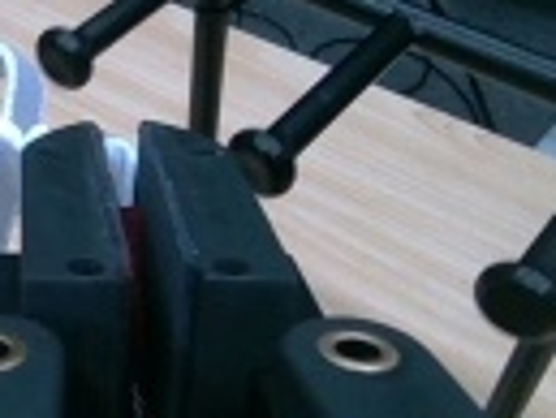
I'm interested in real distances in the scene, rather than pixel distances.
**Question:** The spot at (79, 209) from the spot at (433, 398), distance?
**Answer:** 4 cm.

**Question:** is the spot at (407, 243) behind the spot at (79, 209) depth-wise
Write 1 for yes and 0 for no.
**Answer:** 1

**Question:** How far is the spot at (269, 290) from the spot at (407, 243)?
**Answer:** 34 cm.

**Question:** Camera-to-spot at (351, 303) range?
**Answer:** 39 cm.

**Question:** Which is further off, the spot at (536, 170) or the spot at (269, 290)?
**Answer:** The spot at (536, 170).

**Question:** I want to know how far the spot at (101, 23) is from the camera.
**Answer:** 18 cm.

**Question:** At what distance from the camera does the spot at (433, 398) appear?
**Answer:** 7 cm.

